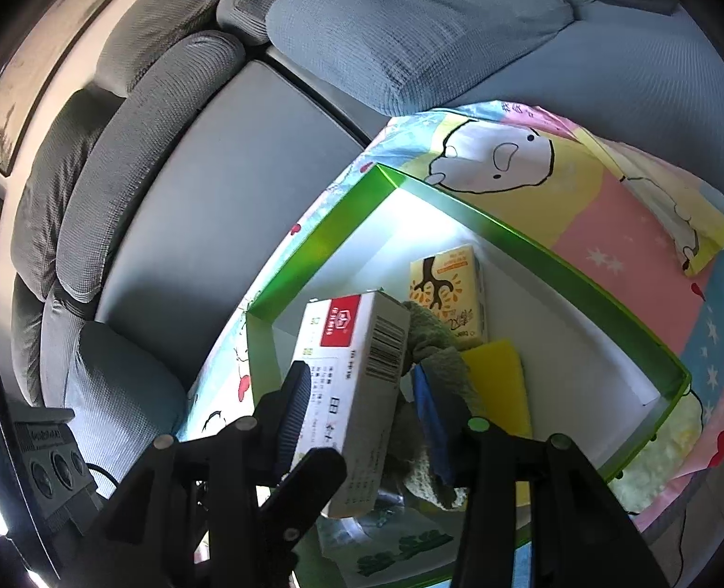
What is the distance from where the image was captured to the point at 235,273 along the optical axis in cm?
56.7

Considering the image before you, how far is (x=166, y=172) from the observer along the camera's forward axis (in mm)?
446

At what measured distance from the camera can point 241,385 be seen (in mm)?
365

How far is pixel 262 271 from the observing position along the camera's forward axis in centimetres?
49.5

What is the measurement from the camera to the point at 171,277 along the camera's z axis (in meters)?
0.529

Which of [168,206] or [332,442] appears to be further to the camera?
[168,206]

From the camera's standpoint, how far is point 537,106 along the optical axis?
0.244m

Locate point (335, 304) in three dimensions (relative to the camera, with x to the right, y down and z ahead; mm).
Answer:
(-13, 5, 143)

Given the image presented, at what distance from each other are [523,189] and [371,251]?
15.7 centimetres

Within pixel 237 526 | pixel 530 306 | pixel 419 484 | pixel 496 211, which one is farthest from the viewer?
pixel 496 211

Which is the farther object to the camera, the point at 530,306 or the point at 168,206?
the point at 168,206

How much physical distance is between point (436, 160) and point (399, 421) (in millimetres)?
305

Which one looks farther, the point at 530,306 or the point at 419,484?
the point at 530,306

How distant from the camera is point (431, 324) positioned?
0.148 meters

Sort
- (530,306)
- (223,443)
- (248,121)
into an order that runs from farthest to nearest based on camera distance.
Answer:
(248,121), (530,306), (223,443)

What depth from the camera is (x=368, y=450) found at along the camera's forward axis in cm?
11.2

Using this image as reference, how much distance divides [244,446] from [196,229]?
0.566 m

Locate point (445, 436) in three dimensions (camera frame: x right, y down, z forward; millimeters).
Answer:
(24, 41, 73)

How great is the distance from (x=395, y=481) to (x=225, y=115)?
2.003 feet

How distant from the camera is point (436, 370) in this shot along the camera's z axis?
12.7 centimetres

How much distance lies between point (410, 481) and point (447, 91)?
45.8cm

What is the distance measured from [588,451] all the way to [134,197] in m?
0.723

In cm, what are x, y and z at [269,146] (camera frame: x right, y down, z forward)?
(-17.8, -28.5, 48.5)
